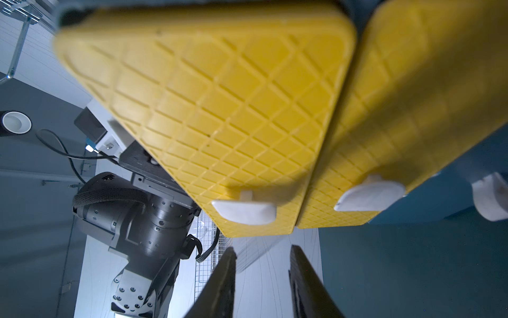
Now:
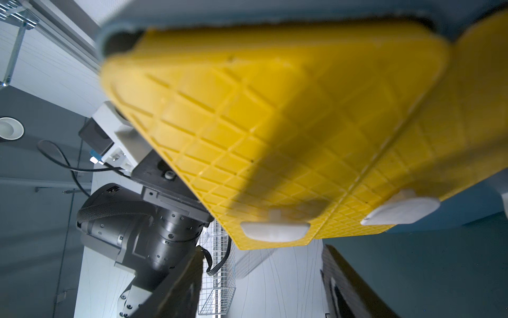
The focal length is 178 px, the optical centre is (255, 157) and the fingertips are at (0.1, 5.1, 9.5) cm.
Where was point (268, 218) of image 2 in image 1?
[239, 199]
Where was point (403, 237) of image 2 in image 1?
[391, 230]
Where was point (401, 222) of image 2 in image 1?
[373, 209]
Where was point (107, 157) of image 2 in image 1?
[100, 145]
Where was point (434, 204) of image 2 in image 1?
[400, 190]
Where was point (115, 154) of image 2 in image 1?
[109, 142]
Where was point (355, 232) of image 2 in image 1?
[338, 223]
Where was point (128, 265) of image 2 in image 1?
[122, 250]
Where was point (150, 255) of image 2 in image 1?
[142, 241]
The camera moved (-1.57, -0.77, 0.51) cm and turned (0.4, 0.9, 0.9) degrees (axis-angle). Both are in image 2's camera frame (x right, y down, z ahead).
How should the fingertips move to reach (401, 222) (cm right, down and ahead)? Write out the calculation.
Same point in image 1: (373, 209)
Lens distortion: small
Corrected for the turn = (373, 209) rotated by (-0.4, -0.9, -0.9) degrees = (370, 208)
Shift in x = 370 - 401 = -31 px
Pixels from centre = 370 - 255 = 115 px
Depth = (focal length * move right - pixels from centre * move ahead) / shift = (178 * (-1.57) - 115 * 0.51) / (-31) = (-279.46 - 58.65) / (-31) = -338.11 / (-31) = 10.9 cm
Right of the camera: about 8.9 cm
Down from the camera: about 3.7 cm
Offset = (right, down, depth) - fingertips = (8.9, 3.7, 10.9) - (0.1, 5.1, 9.5) = (8.8, -1.4, 1.4) cm
If I closed now, would that point be between the fingertips? no
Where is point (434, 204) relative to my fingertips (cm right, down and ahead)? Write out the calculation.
Same point in image 1: (400, 190)
Lens distortion: small
Corrected for the turn = (400, 190) rotated by (-0.4, -0.9, -0.9) degrees = (396, 189)
Shift in x = 396 - 434 = -38 px
Pixels from centre = 396 - 255 = 141 px
Depth = (focal length * move right - pixels from centre * move ahead) / shift = (178 * (-1.57) - 141 * 0.51) / (-38) = (-279.46 - 71.91) / (-38) = -351.37 / (-38) = 9.2 cm
Right of the camera = (x - centre x) * depth / focal length = (434 - 255) * 9.2 / 178 = 9.3 cm
Down from the camera = (y - centre y) * depth / focal length = (204 - 157) * 9.2 / 178 = 2.4 cm
Offset = (right, down, depth) - fingertips = (9.3, 2.4, 9.2) - (0.1, 5.1, 9.5) = (9.2, -2.7, -0.3) cm
If I closed now, would that point be between the fingertips? no
